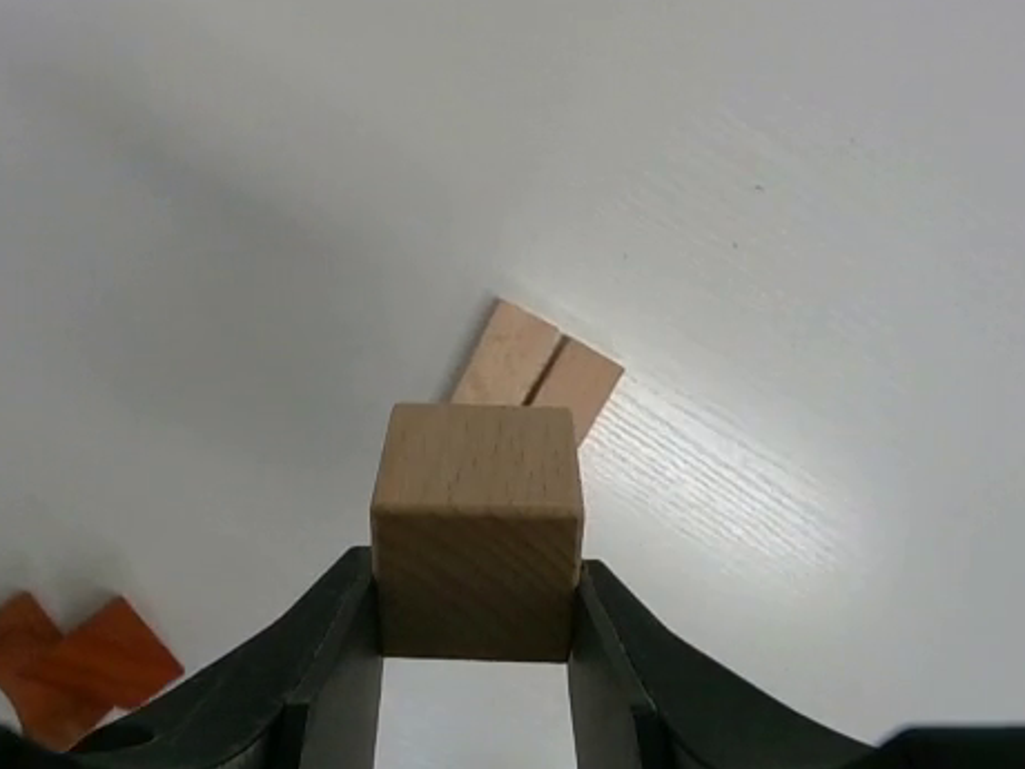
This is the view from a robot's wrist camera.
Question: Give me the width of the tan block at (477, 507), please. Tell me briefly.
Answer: In reality, the tan block at (477, 507) is 2.9 cm wide.

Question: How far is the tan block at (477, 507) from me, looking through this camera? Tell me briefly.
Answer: The tan block at (477, 507) lies at roughly 12.0 cm from the camera.

